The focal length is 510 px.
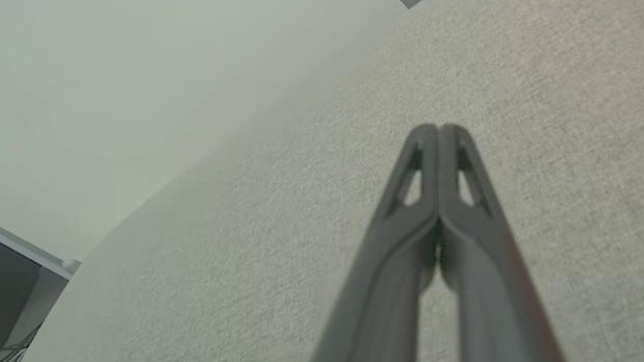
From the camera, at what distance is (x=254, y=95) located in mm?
914

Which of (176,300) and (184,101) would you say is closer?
(176,300)

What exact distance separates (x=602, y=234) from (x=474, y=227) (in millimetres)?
130

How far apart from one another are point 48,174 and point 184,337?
0.887 meters

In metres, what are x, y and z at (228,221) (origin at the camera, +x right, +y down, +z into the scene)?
(-0.068, 0.028, 0.420)

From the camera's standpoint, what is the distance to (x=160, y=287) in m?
0.441

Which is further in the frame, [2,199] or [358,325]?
[2,199]

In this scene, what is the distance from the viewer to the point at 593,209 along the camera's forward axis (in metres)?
0.182

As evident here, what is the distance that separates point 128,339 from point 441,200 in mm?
393

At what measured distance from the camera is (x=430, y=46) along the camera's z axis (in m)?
0.357

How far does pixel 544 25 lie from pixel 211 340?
0.268 meters

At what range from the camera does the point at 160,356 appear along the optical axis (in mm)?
372

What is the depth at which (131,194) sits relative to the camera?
1137mm

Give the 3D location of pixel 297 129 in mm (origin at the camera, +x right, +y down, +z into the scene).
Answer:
(-20, -44, 439)

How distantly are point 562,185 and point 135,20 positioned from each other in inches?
31.34

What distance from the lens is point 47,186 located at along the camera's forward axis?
45.48 inches

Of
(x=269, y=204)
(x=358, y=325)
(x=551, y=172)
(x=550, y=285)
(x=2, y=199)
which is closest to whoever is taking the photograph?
(x=358, y=325)

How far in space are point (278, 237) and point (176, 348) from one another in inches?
3.68

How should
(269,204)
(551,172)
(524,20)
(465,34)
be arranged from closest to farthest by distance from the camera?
1. (551,172)
2. (524,20)
3. (465,34)
4. (269,204)

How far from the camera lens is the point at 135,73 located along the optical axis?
0.921 metres

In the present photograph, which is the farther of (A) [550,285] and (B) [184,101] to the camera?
(B) [184,101]

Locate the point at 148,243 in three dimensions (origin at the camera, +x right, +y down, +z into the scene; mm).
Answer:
(-158, 56, 541)

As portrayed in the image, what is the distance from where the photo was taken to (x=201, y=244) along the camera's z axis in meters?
0.433
